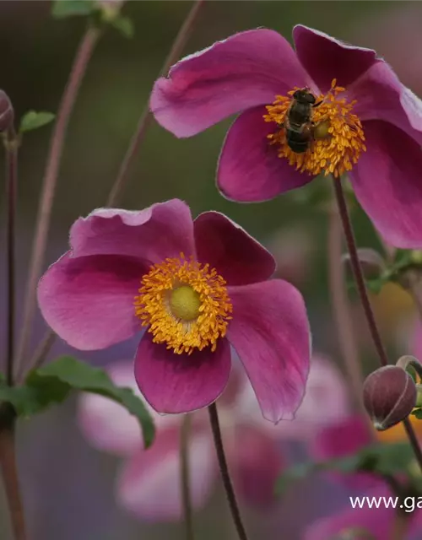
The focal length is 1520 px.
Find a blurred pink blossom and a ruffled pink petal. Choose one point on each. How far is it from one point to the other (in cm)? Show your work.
Blurred pink blossom: at (239, 441), depth ≈ 47.2 cm
Ruffled pink petal: at (224, 81), depth ≈ 32.0 cm
Difference across the image ≈ 9.3 cm
Depth difference = 47.2 - 32.0 = 15.2 cm
Distance = sqrt(difference across the image^2 + depth difference^2) = sqrt(9.3^2 + 15.2^2) = 17.8 cm
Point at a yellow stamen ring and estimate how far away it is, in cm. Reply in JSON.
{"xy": [326, 137], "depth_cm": 32.3}
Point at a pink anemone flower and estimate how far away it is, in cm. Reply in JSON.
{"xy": [182, 305], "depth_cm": 32.3}
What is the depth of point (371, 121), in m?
0.326
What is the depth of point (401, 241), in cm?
31.8
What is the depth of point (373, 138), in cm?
32.6
